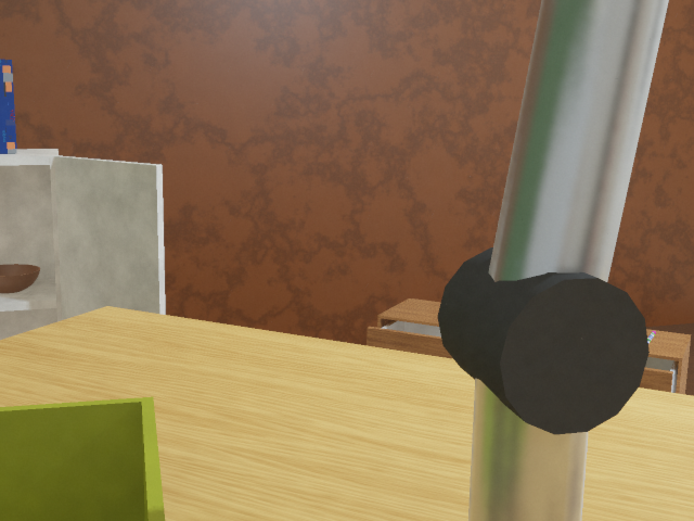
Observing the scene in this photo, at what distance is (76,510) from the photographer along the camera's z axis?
19.02 inches

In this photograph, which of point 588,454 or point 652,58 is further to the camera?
point 588,454

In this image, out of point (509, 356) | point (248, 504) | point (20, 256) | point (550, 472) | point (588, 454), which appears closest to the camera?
point (509, 356)

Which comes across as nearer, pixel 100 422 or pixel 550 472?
pixel 550 472

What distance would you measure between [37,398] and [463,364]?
1.434ft

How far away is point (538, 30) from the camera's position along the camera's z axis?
351 millimetres

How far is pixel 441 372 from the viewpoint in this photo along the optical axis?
0.775 meters

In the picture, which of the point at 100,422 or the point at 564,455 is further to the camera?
the point at 100,422

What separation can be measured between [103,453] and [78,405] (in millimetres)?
31

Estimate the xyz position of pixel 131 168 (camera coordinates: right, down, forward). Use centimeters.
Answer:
(-38.9, -16.6, 154.9)

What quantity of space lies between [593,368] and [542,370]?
22mm

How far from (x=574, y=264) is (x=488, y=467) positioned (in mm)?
96

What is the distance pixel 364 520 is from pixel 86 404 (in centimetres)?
17.4

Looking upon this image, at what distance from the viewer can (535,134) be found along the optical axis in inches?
13.60

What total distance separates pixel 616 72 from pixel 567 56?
0.064 ft

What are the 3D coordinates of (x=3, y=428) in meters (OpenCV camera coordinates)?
(-0.186, 0.091, 0.464)

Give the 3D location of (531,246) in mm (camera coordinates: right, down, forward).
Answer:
(75, -5, 346)

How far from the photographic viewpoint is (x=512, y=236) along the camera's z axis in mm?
353

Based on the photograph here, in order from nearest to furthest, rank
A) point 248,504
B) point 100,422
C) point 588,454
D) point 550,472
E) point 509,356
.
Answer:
point 509,356 → point 550,472 → point 100,422 → point 248,504 → point 588,454

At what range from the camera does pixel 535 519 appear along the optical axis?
362mm

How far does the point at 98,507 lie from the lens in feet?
1.594

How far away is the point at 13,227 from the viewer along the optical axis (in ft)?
6.086

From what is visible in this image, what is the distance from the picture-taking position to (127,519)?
49.2 cm
